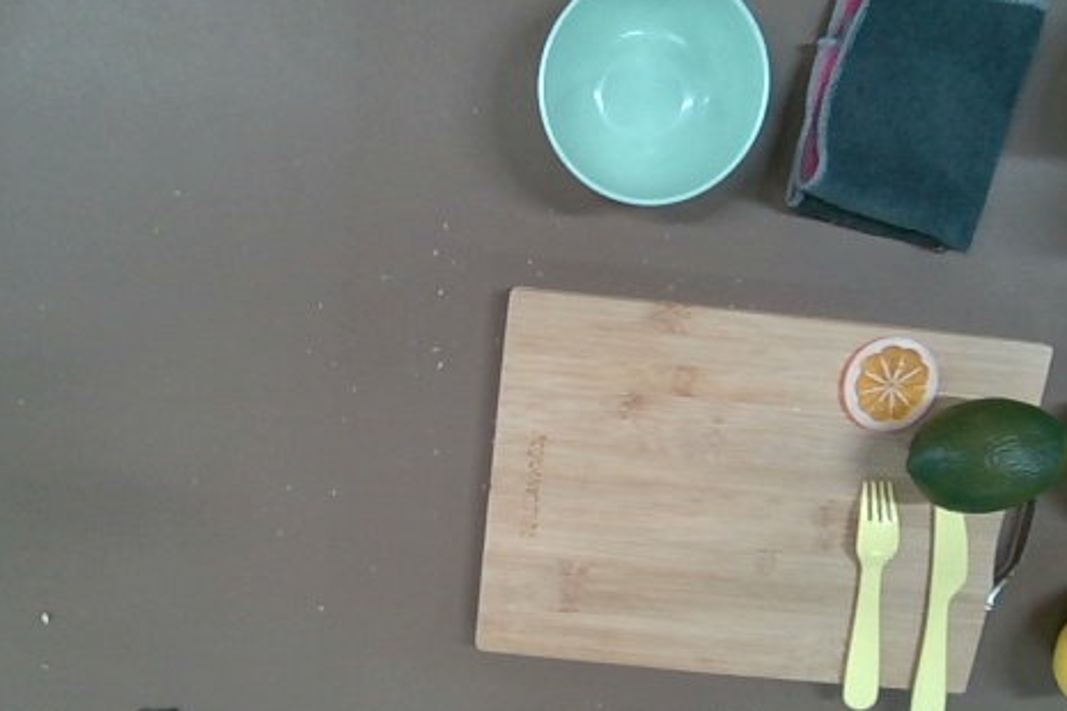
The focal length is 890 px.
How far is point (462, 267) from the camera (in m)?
0.54
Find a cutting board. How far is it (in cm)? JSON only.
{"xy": [682, 462], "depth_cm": 54.9}
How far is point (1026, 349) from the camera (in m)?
0.53
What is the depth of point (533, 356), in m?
0.54
